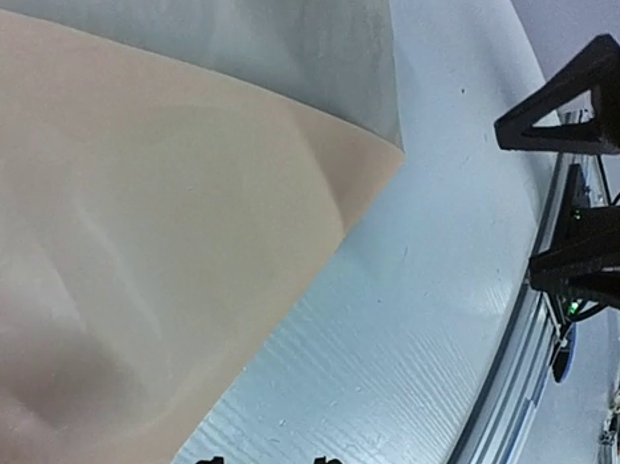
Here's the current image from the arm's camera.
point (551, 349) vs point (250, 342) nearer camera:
point (250, 342)
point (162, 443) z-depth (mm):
152
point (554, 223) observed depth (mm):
425
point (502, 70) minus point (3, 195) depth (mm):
266
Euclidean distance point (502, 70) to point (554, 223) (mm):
163
